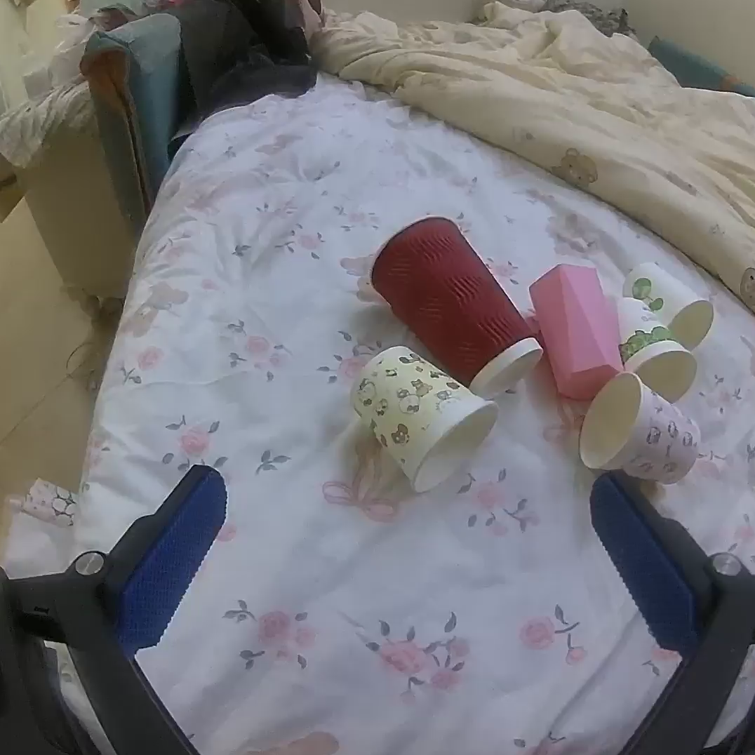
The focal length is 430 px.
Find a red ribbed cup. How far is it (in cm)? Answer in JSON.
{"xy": [450, 309], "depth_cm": 29.7}
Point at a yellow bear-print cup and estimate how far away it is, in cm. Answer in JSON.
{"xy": [419, 414], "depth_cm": 23.2}
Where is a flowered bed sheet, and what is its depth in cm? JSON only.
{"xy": [335, 600], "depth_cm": 20.6}
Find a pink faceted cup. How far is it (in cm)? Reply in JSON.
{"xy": [573, 330], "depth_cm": 30.6}
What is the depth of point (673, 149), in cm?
56.4
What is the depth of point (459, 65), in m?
0.643
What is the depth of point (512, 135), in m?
0.563
